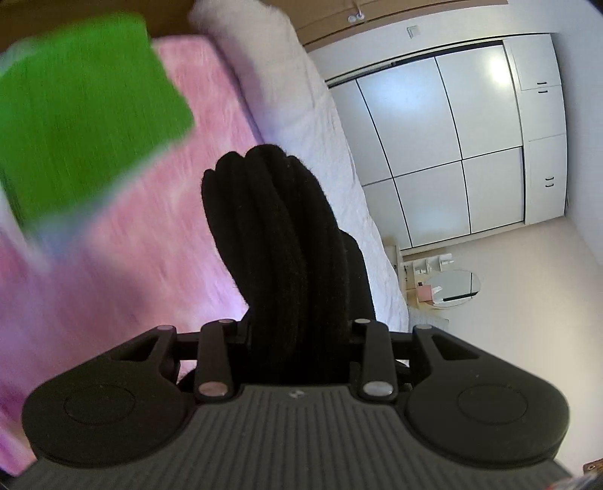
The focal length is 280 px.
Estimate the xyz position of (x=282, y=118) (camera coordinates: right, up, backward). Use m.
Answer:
(-0.039, 0.351, -0.760)

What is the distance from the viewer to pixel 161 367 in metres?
0.067

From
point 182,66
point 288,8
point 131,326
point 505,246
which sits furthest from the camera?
point 505,246

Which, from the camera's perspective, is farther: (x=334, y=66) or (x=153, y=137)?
(x=334, y=66)

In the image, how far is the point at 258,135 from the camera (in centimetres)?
78.9

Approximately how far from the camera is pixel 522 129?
1.617 meters

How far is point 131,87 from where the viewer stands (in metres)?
0.250

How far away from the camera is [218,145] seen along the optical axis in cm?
63.9

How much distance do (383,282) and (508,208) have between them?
1779 mm

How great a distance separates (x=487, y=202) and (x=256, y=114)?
2325mm

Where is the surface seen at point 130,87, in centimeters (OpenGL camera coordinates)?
(-19.1, 17.6, -24.8)

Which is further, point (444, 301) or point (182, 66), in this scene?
point (444, 301)

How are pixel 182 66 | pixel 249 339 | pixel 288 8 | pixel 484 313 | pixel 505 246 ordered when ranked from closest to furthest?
pixel 249 339 → pixel 182 66 → pixel 288 8 → pixel 484 313 → pixel 505 246

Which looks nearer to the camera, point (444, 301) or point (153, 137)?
point (153, 137)

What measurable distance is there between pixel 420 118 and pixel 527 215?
58.99 inches

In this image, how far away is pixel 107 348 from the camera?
0.981 ft

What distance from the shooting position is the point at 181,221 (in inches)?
19.71

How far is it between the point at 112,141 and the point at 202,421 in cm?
29.1

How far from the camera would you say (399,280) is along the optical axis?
2208mm

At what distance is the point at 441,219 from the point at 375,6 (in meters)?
1.920

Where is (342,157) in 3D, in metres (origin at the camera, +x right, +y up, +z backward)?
(0.189, 0.339, -1.111)

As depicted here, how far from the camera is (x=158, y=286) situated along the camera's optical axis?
42.1 centimetres

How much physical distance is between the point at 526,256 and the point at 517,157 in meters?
0.907
